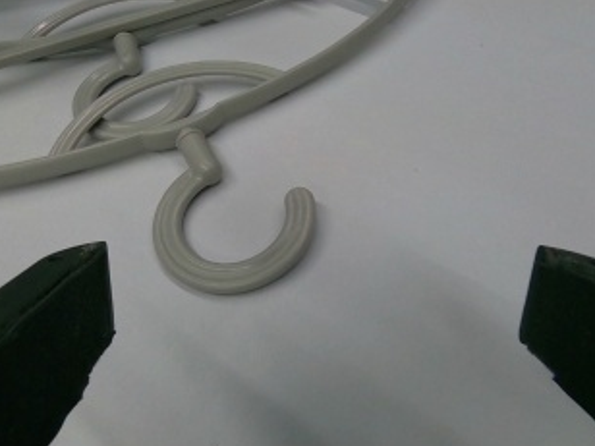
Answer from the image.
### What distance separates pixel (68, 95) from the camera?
Pixel (68, 95) appears at a camera distance of 22.3 centimeters.

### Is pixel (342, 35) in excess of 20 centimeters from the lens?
yes

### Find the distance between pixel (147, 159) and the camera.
The distance between the camera and pixel (147, 159) comes out to 19.3 centimeters.

